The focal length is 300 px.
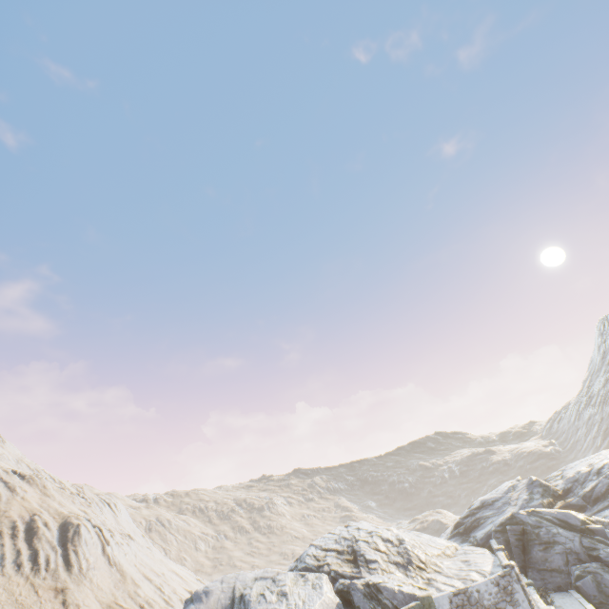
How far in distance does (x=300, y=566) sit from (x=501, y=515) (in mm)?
21432

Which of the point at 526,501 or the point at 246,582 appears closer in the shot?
the point at 246,582

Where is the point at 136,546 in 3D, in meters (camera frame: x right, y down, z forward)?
(-23.65, 34.10, 42.88)

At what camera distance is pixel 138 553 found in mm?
39688

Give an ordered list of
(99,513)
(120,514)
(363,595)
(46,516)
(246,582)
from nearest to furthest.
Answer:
(363,595) < (246,582) < (46,516) < (99,513) < (120,514)

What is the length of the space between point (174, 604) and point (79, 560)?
425 inches

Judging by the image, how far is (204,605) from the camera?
18.4 m

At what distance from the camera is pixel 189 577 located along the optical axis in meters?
45.8

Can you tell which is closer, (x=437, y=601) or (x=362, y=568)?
(x=437, y=601)

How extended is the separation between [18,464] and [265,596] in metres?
59.0

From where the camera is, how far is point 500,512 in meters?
31.3

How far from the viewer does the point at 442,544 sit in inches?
1162

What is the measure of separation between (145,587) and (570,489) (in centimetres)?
4636

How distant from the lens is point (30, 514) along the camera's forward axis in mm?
34781

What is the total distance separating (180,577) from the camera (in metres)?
42.5

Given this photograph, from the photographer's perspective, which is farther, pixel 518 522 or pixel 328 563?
pixel 518 522

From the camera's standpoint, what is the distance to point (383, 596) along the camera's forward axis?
716 inches

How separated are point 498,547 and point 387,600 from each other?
10839 mm

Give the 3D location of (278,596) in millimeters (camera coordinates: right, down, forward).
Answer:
(-1551, 17286, 18047)

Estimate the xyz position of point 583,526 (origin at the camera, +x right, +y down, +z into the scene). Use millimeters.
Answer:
(21927, 17444, 23906)

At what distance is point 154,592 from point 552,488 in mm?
43800

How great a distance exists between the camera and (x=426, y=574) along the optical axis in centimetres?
2253

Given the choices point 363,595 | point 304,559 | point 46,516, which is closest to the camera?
point 363,595
